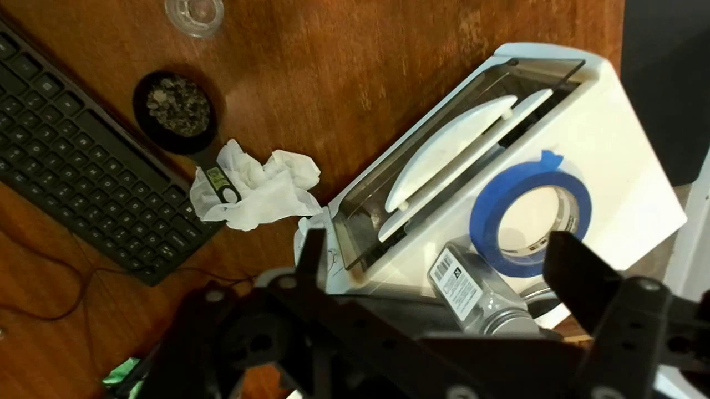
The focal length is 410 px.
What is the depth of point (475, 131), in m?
0.351
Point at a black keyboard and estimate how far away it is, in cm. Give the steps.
Pixel: (77, 167)
Opposite edges: (38, 206), (114, 119)
Apparent size = √((114 − 38)² + (206 − 119)²) = 116 px
Physical size ≈ 13.2 cm
Distance from the camera = focal length × physical size / apparent size = 410 × 13.2 / 116 = 46.7 cm
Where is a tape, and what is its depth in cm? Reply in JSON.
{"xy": [528, 176], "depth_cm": 35.2}
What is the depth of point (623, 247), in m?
0.434
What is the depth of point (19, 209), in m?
0.476
